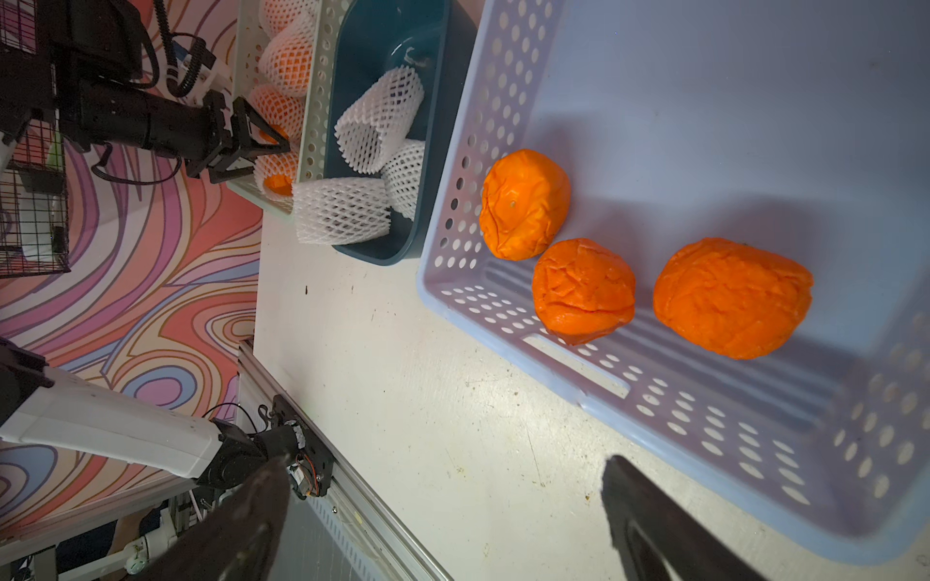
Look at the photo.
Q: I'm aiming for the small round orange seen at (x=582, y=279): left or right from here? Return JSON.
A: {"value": "right"}
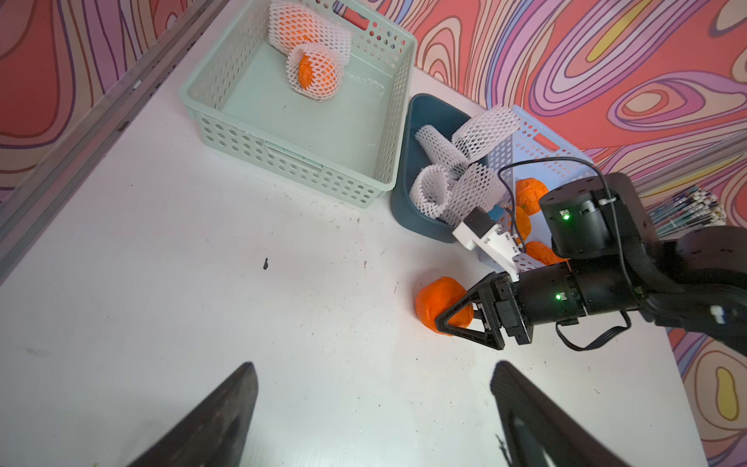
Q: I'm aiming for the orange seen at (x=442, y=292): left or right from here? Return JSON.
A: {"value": "right"}
